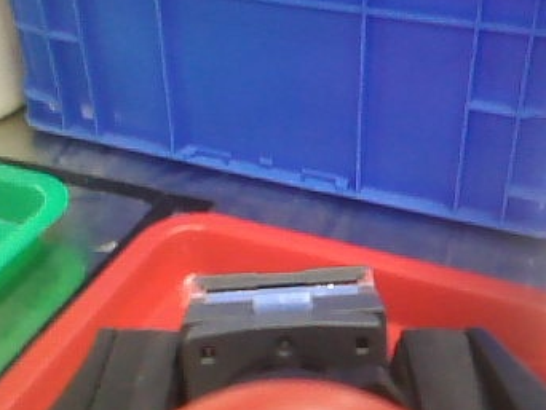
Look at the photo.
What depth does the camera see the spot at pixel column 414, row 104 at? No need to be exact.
About 46 cm.
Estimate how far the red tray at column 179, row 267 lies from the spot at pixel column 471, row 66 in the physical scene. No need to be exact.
Roughly 20 cm in a straight line.
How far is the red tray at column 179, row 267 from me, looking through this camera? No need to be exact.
Close to 45 cm.
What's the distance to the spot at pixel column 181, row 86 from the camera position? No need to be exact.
Around 53 cm.
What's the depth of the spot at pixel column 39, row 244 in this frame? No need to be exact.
Looks like 49 cm.
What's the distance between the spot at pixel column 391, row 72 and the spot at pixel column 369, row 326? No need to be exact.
Approximately 36 cm.
